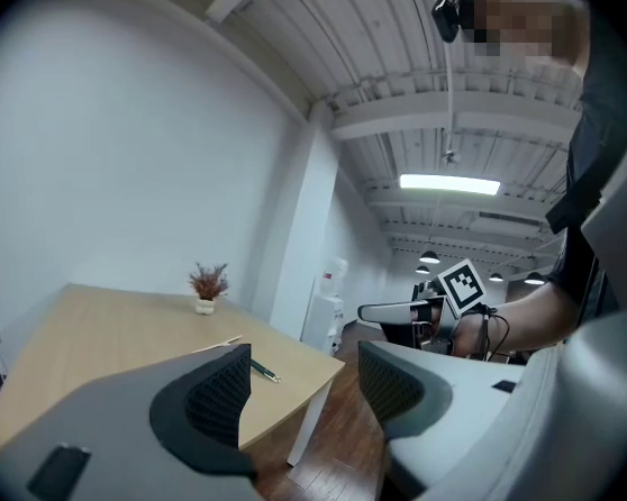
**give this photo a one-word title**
gripper

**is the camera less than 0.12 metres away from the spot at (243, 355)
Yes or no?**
yes

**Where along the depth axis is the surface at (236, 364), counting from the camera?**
0.07 metres

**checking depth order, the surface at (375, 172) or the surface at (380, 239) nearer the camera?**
the surface at (375, 172)

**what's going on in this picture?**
a gripper's jaws are open near a light wooden table with a small potted plant and a couple of thin stick-like items on it, while a person's arm with another gripper device shows on the right.

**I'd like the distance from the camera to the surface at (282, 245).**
1.36 metres

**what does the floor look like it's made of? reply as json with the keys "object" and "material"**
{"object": "floor", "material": "wood"}

